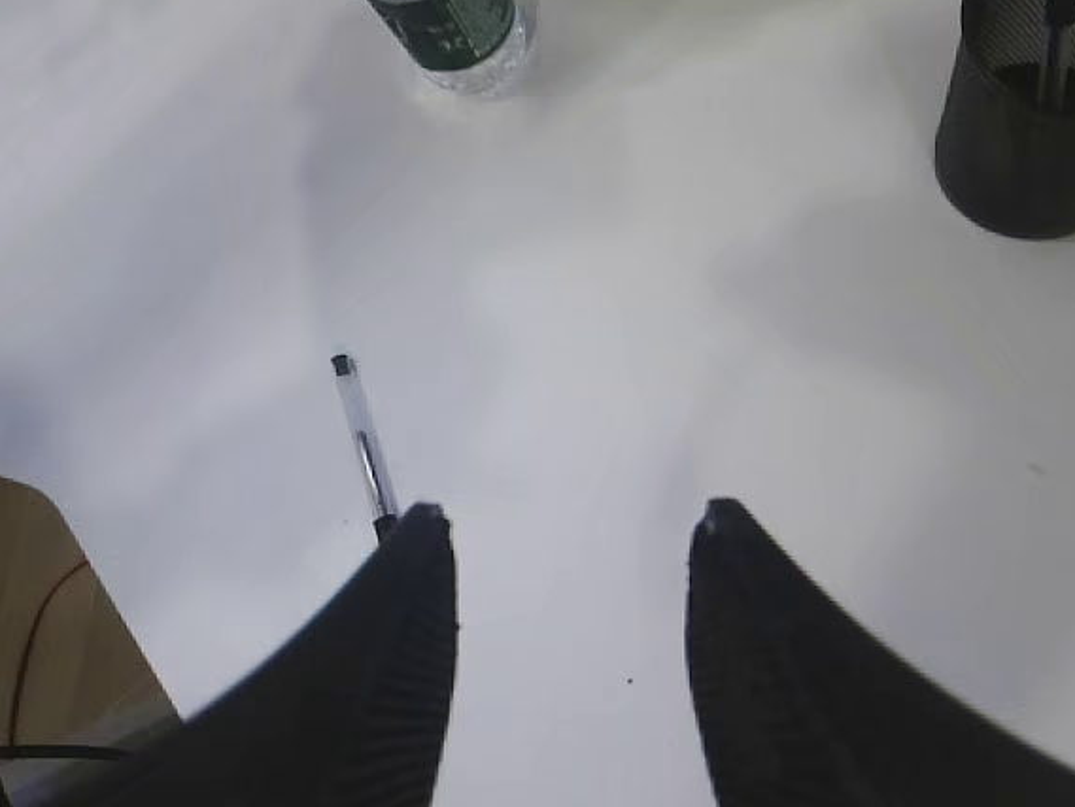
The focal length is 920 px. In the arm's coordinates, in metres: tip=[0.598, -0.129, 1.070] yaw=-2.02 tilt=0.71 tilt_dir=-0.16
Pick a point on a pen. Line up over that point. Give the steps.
Pen: at (352, 392)
Going straight down, the gripper lands at: (719, 553)
Gap right in the image ≈ -0.175 m
Gap up in the image ≈ 0.079 m
Image right, in the arm's axes = (cos(yaw), sin(yaw)) = (cos(-2.02), sin(-2.02)) = (-0.434, -0.901)
Image up, in the arm's axes = (-sin(yaw), cos(yaw)) = (0.901, -0.434)
Move = gap right × image right + gap up × image up = -0.175 × (-0.434, -0.901) + 0.079 × (0.901, -0.434) = (0.147, 0.123) m
New position = tip + move = (0.598, -0.129) + (0.147, 0.123) = (0.745, -0.006) m
Length of the move = √(0.147² + 0.123²) = 0.192 m
Lined up already (within 0.02 m)? 0.192 ≥ 0.02, so no
